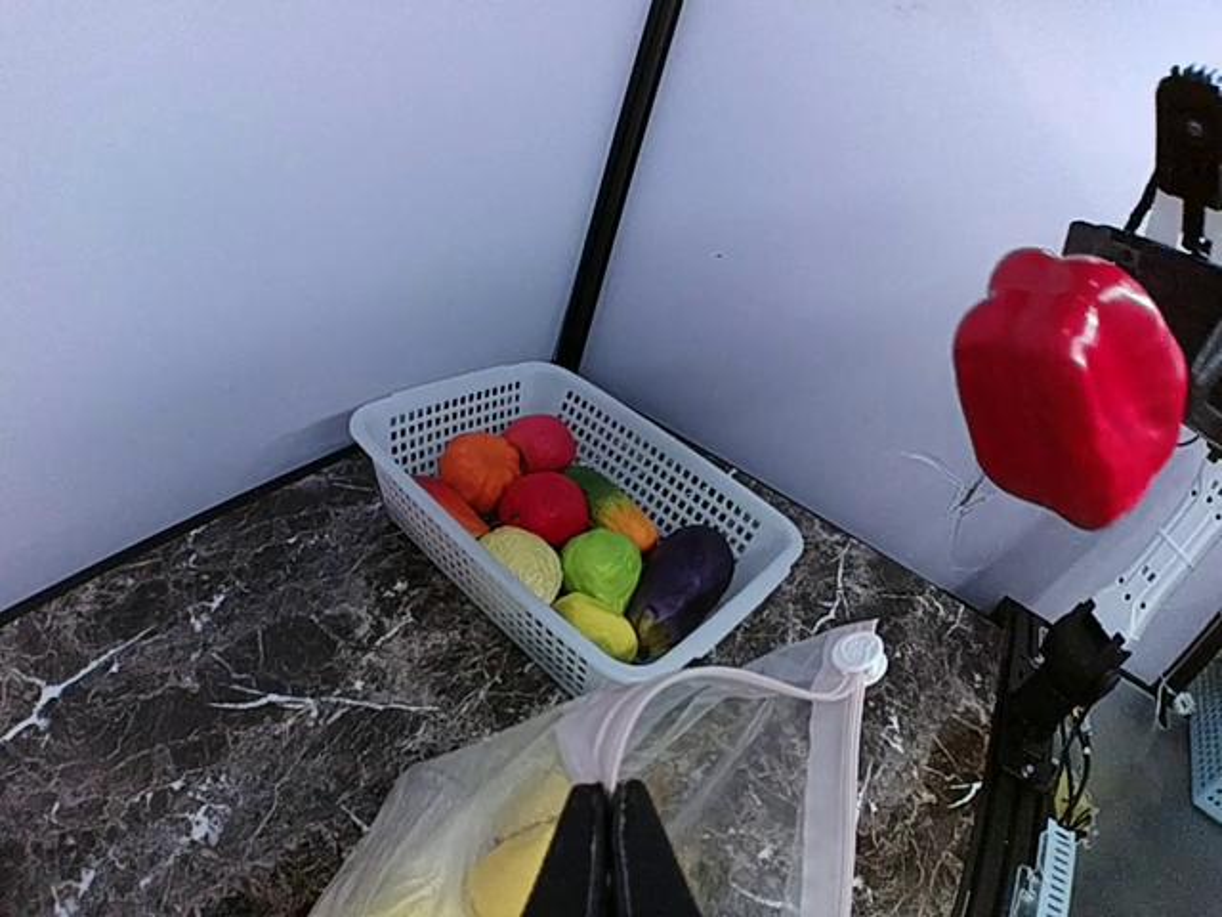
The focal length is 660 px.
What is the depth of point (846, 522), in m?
0.85
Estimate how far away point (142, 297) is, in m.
0.41
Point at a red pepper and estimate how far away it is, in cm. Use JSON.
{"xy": [1072, 367], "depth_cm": 13.3}
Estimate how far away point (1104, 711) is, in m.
0.59
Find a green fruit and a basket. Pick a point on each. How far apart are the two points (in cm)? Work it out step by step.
Green fruit: pixel (600, 562), depth ≈ 52.7 cm
Basket: pixel (405, 430), depth ≈ 58.5 cm
Offset in the image plane ≈ 20.9 cm
Depth offset = 58.5 − 52.7 = 5.8 cm
Total distance = √(offset in the image plane² + depth offset²) = √(20.9² + 5.8²) = 21.7 cm
